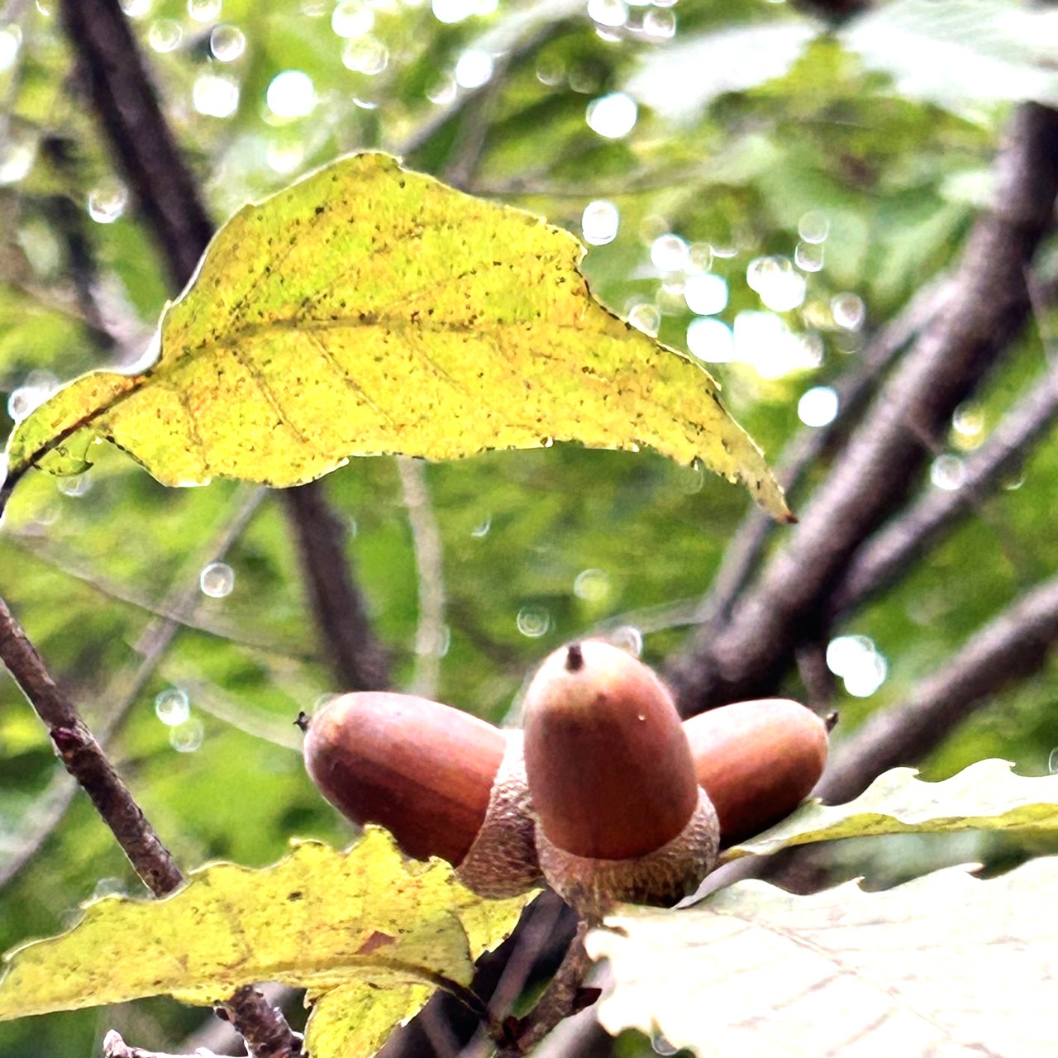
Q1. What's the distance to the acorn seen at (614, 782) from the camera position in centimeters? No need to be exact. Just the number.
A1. 17

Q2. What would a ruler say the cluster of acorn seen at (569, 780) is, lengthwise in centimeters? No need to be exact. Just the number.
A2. 5

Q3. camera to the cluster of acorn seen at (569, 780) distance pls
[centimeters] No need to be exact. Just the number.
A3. 17

